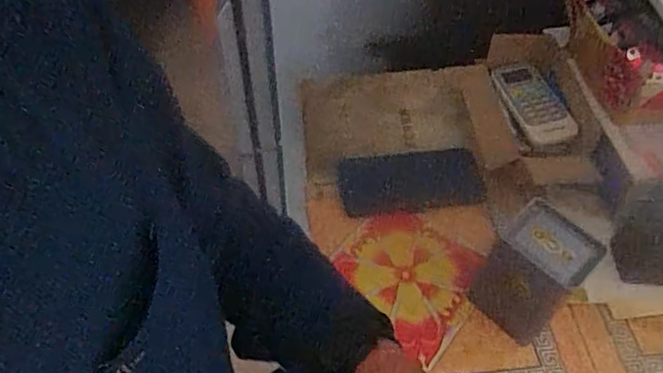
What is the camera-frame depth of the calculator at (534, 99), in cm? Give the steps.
Edges: (508, 64), (560, 143)
Physical span parallel to the image plane ~ 11.8 cm
Span in the image = sqrt((560 - 508)**2 + (143 - 64)**2) = 95 px
Focal length ~ 530 px
Distance from the camera = focal length * physical span / span in the image = 530 * 11.8 / 95 = 65.8 cm
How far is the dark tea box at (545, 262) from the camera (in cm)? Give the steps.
Edges: (574, 223), (492, 321)
Physical span parallel to the image plane ~ 12.2 cm
Span in the image = sqrt((574 - 492)**2 + (321 - 223)**2) = 128 px
Distance from the camera = focal length * physical span / span in the image = 530 * 12.2 / 128 = 50.5 cm
